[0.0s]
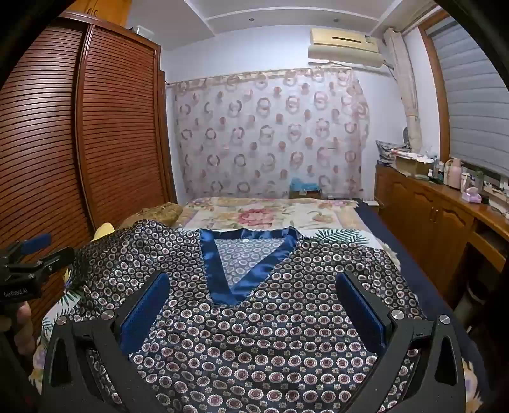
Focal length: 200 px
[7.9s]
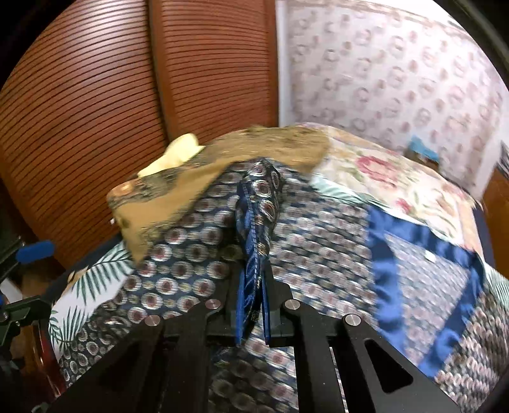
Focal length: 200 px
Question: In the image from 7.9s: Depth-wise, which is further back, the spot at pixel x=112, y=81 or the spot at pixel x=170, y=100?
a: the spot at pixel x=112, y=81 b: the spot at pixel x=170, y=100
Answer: b

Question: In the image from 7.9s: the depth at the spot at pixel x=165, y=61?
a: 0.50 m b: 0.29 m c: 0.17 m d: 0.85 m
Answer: a

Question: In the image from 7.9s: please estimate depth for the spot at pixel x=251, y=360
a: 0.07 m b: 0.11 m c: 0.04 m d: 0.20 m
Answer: b

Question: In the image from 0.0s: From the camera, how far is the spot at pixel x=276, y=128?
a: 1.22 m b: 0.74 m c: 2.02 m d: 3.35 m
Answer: c

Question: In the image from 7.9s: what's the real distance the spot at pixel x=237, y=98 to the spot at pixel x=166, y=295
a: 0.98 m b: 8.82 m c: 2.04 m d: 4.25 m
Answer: a

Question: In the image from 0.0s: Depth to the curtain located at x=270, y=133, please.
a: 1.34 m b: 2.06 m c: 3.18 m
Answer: b

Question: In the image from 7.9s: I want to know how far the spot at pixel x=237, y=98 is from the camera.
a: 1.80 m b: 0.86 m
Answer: b

